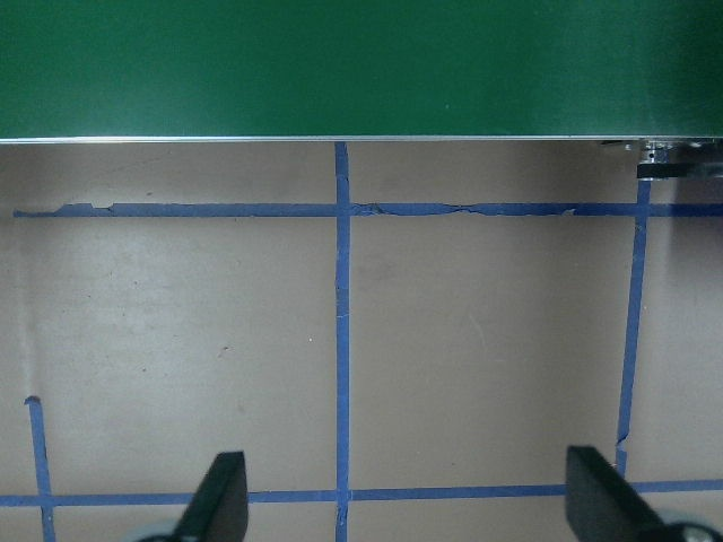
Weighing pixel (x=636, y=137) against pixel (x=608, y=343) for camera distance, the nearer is pixel (x=636, y=137).
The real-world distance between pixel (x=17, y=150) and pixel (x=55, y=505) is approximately 11.6 inches.
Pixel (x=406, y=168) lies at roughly 16.0 inches from the camera.
